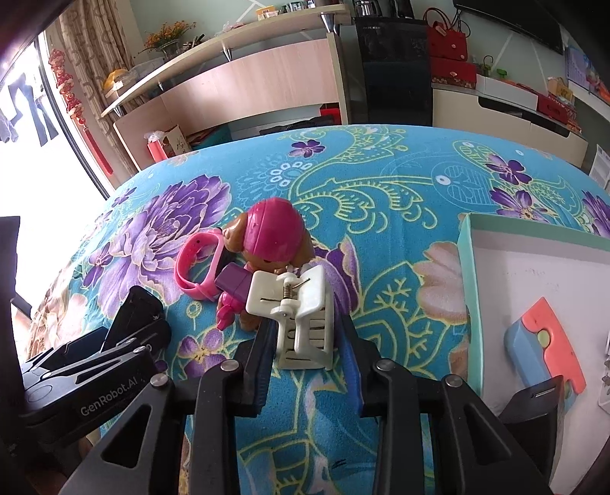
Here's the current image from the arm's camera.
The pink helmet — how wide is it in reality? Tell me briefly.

About 2.7 centimetres, judging by the image.

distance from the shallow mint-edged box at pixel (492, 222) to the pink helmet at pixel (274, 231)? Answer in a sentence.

That's roughly 13.9 centimetres.

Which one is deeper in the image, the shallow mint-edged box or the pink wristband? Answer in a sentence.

The pink wristband is further.

